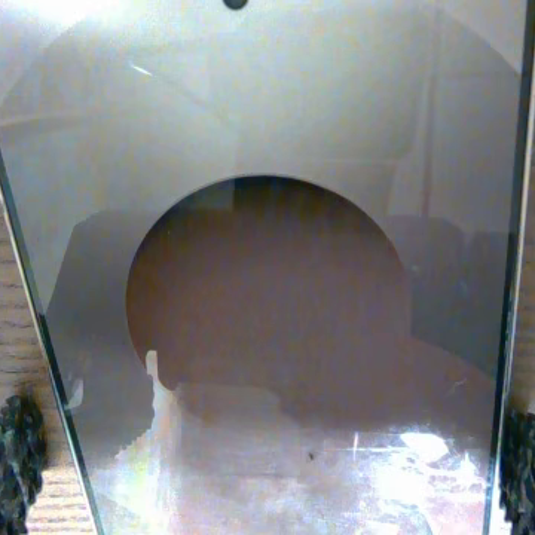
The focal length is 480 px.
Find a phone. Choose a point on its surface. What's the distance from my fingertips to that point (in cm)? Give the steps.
Where the fingertips would meet: at (275, 439), depth ≈ 9.5 cm
Phone: at (262, 150), depth ≈ 7.0 cm
Ahead = object depth - fingertip depth = 7.0 - 9.5 = -2.5 cm
Right of the fingertips ≈ -0.2 cm
Down from the fingertips ≈ -5.1 cm
Straight-line distance = √(ahead² + right² + down²) = √((-2.5)² + (-0.2)² + (-5.1)²) = 5.7 cm
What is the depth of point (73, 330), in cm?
8.0
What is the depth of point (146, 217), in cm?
7.4
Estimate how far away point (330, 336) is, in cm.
8.0
